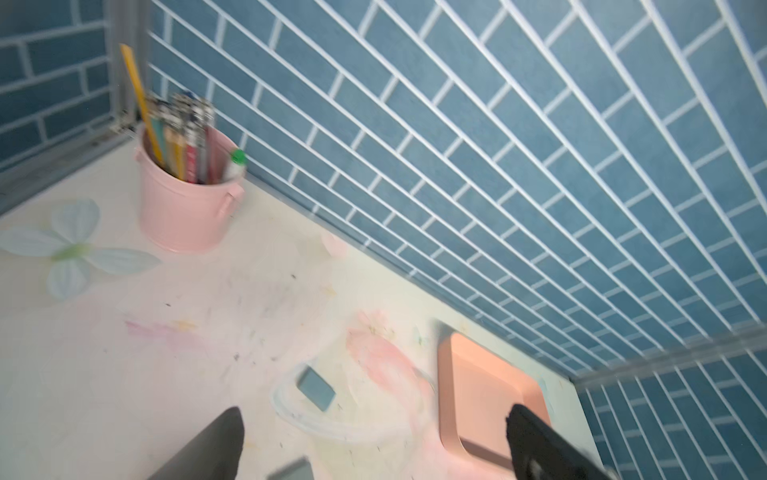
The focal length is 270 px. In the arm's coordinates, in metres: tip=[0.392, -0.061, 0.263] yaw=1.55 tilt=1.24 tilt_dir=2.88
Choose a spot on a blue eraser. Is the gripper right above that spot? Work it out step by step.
Blue eraser: pixel (312, 385)
Spot straight below the gripper: (219, 465)
Offset right in the picture: about 0.084 m
Offset up in the picture: about 0.081 m
Picture right, in the arm's axes = (cos(yaw), sin(yaw)) = (cos(1.55), sin(1.55)) = (0.021, 1.000)
Picture up, in the arm's axes = (-sin(yaw), cos(yaw)) = (-1.000, 0.021)
Move = offset right * picture right + offset up * picture up = 0.084 * (0.021, 1.000) + 0.081 * (-1.000, 0.021) = (-0.079, 0.086) m
Goal = tip + move = (0.392, -0.061) + (-0.079, 0.086) = (0.313, 0.025) m
Length of the move = sqrt((-0.079)^2 + 0.086^2) = 0.117 m
Lined up (within 0.02 m)? 0.117 >= 0.02, so no
